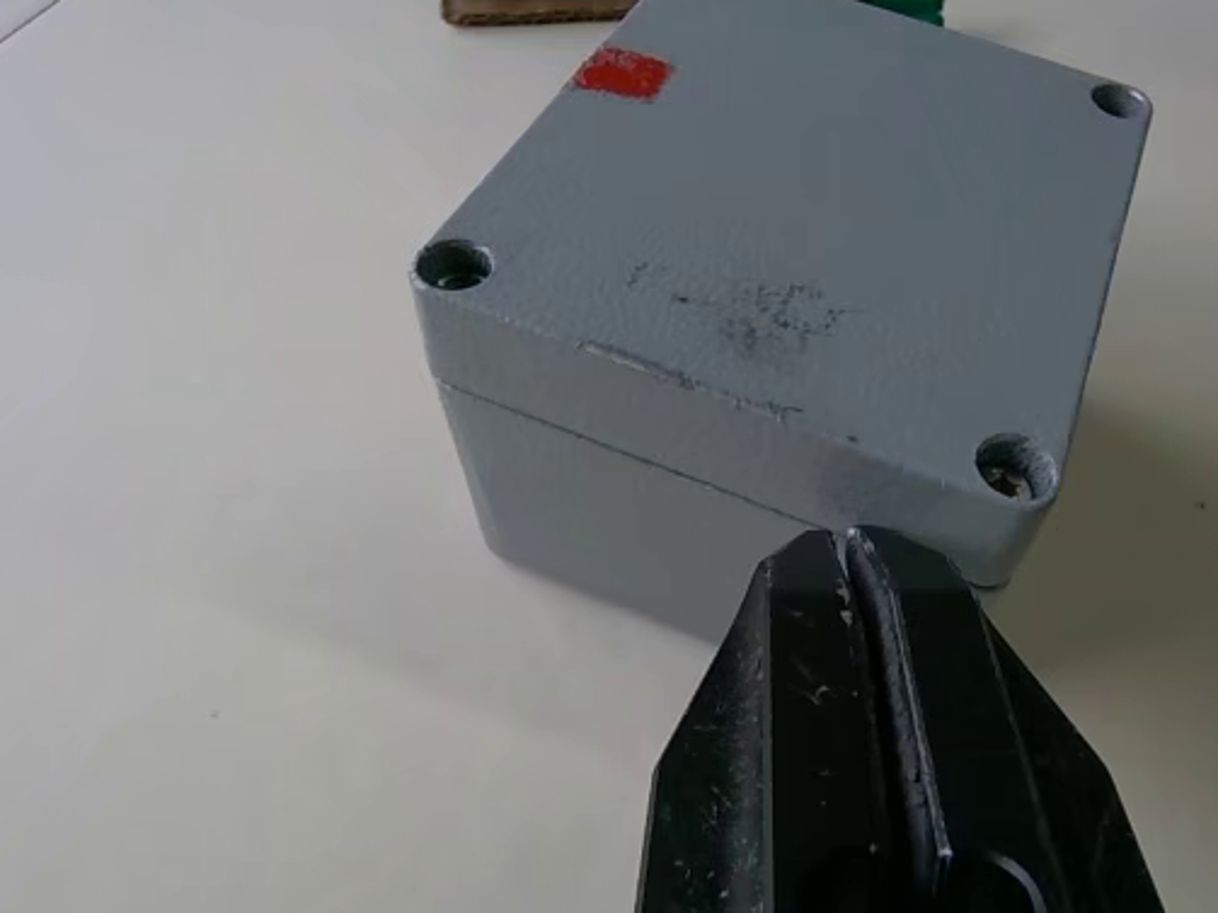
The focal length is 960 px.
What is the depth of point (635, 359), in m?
0.099
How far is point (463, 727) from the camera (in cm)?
13.1
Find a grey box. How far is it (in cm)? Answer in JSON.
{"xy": [778, 284], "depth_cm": 10.7}
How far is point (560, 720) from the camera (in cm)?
13.3
